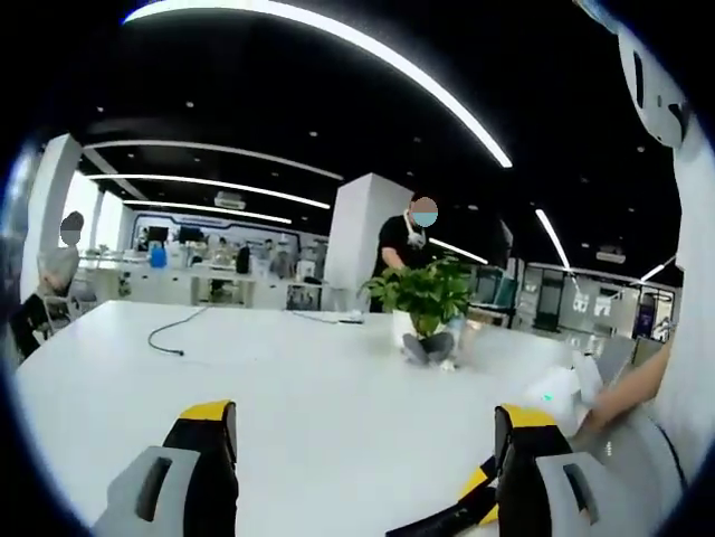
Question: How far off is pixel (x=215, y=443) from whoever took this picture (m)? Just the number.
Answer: 0.060

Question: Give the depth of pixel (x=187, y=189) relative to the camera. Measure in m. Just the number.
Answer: 3.490

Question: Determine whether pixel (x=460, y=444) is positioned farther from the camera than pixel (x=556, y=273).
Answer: no

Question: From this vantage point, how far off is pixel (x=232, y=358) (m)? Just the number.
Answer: 0.480

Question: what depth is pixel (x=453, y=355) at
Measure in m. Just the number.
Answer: 0.700

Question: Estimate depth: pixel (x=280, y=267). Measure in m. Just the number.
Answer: 3.328

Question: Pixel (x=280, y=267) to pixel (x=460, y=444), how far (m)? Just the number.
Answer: 3.416

